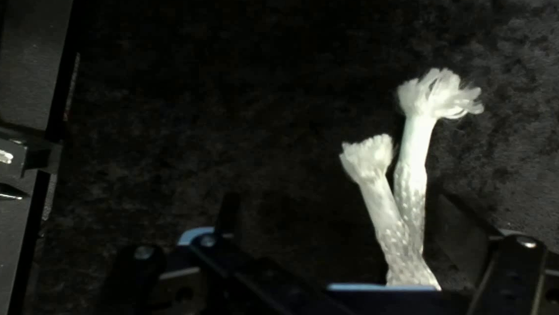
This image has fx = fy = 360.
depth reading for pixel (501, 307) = 8.0 centimetres
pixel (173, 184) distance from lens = 18.1 centimetres
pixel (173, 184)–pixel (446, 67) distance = 14.1 centimetres
